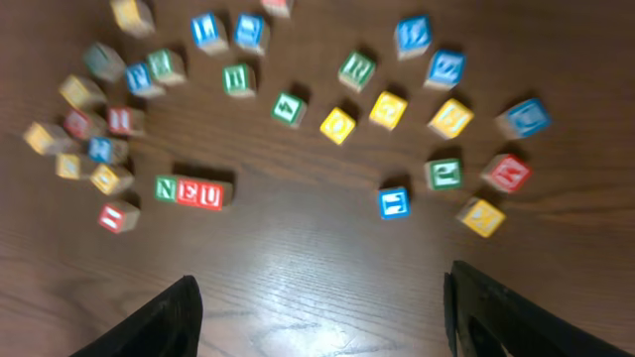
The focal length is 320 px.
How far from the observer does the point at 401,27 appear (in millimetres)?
340

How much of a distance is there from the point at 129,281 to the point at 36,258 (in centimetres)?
16.0

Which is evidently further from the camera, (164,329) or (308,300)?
(308,300)

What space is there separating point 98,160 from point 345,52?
34.3 cm

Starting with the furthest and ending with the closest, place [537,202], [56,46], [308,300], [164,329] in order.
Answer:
[56,46] → [308,300] → [537,202] → [164,329]

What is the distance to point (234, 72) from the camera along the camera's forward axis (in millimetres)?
375

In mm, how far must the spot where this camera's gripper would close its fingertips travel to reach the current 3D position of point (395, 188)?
278

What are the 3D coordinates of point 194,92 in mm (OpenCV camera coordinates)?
(-155, -110, 417)

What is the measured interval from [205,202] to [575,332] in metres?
0.38

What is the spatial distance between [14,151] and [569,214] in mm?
739

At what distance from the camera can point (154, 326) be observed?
6.9cm

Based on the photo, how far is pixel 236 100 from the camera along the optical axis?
40.8 centimetres

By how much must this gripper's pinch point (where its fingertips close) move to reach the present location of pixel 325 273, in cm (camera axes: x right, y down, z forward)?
(1.5, 8.5, 30.7)

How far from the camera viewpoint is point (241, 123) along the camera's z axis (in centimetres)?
40.9

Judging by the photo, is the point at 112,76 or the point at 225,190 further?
the point at 112,76

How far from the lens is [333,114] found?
359 millimetres

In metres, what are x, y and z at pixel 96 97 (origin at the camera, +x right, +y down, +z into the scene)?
(-0.292, -0.107, 0.429)

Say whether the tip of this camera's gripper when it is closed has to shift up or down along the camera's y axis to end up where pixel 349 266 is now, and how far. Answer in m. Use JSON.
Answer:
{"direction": "down", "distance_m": 0.075}

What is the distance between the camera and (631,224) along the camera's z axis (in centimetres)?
33.9

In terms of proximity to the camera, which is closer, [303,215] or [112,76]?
[303,215]

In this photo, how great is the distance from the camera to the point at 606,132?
33.8cm

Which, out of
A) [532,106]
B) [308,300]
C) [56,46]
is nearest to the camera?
[532,106]

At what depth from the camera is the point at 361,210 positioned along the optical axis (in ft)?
1.28

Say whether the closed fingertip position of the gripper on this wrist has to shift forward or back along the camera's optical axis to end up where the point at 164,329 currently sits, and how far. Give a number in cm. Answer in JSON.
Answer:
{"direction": "back", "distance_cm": 2.1}

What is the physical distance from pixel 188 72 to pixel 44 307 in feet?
1.37

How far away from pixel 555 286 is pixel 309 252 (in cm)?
28.1

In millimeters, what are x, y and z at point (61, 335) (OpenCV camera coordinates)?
(-382, 240, 481)
